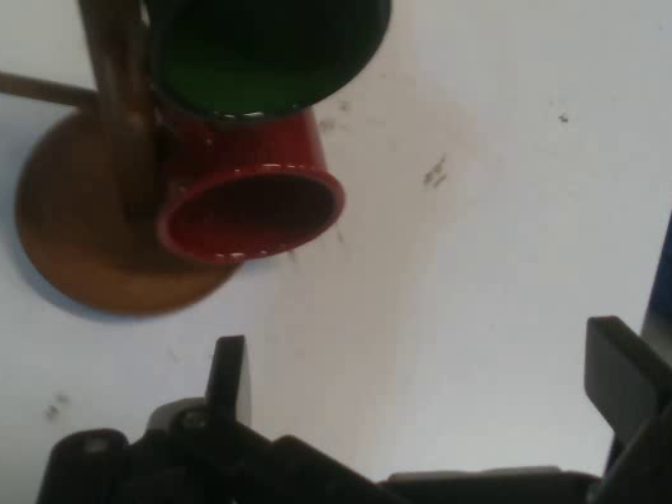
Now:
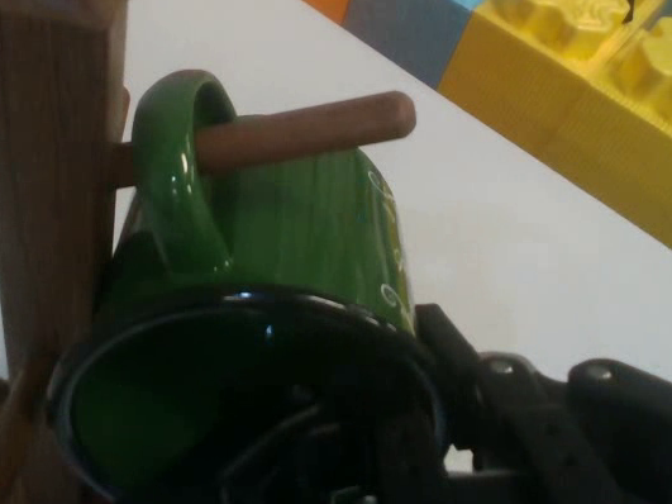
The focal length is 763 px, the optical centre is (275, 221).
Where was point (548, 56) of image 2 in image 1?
out of view
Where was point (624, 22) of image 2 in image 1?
out of view
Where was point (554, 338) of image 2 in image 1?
out of view
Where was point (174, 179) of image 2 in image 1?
out of view
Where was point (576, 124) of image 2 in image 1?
out of view
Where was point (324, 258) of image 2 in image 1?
out of view
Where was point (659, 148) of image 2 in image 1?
out of view
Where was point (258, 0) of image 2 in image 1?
out of view
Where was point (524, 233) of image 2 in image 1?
out of view
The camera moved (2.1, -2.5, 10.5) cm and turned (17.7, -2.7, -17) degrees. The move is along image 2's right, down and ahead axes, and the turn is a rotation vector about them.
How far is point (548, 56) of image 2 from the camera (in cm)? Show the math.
In image 1: out of view, so can't triangulate
Depth by eye ≈ 94.1 cm
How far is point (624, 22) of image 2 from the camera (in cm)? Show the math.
In image 1: out of view, so can't triangulate
Depth by eye ≈ 101.7 cm
